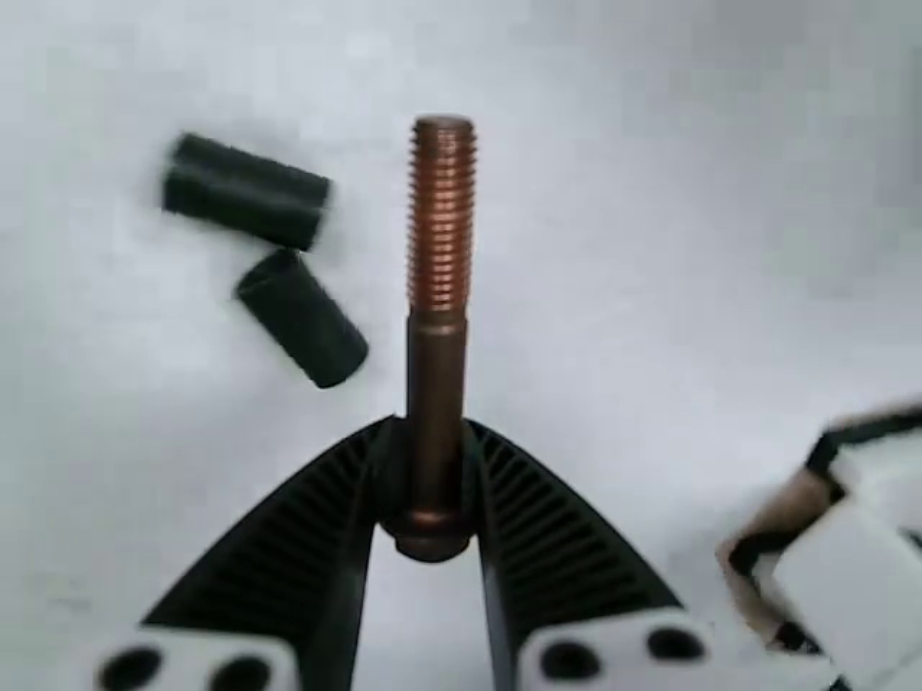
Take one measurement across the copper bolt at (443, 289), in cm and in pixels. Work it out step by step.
Actual size ~ 7.8 cm
Opposite edges: (432, 561), (450, 116)
Size in pixels = sqrt((450 - 432)**2 + (561 - 116)**2) = 445 px
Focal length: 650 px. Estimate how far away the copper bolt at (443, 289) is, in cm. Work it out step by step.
Distance from the camera = focal length * actual size / size in pixels = 650 * 7.8 / 445 = 11.4 cm
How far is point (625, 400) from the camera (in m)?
0.205
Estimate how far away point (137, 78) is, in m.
0.141
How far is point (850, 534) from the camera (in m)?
0.192
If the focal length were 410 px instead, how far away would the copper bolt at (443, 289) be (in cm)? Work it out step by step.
Distance from the camera = focal length * actual size / size in pixels = 410 * 7.8 / 445 = 7.2 cm
